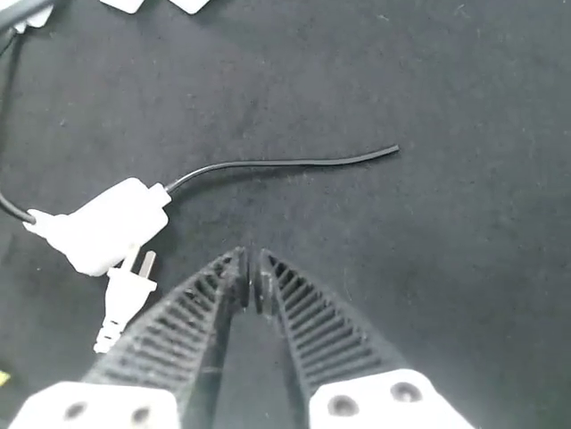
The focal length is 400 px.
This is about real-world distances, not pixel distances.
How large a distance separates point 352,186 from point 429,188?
0.136 feet

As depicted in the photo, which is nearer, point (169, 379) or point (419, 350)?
point (169, 379)

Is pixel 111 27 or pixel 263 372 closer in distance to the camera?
pixel 263 372

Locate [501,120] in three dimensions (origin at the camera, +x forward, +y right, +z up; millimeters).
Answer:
(231, 125, 50)

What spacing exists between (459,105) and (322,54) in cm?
8.5

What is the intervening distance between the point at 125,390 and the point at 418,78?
226 millimetres

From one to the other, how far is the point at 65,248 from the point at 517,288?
22.3 centimetres

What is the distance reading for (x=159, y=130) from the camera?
23.2 centimetres

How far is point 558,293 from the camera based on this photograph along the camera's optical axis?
20.4 centimetres

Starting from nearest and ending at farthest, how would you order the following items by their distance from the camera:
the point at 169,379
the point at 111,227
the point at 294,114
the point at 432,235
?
the point at 169,379 → the point at 111,227 → the point at 432,235 → the point at 294,114

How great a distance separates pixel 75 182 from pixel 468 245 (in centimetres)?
21.4

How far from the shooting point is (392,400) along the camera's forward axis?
0.07 metres

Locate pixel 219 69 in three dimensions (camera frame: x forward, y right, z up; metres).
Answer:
(0.243, -0.037, 0.083)

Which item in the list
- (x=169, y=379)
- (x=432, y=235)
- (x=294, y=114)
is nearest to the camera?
(x=169, y=379)

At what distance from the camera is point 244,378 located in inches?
7.72

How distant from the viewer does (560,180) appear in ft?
0.72

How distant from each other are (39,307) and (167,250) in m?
0.07

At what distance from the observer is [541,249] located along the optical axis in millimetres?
210

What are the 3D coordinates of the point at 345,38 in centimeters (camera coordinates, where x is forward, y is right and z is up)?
(24.7, 4.0, 10.3)

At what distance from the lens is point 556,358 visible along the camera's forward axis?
19.6 centimetres

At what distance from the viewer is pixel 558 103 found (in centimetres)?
23.3

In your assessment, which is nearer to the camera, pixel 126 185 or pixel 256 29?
pixel 126 185

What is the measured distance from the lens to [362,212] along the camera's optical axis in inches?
8.57
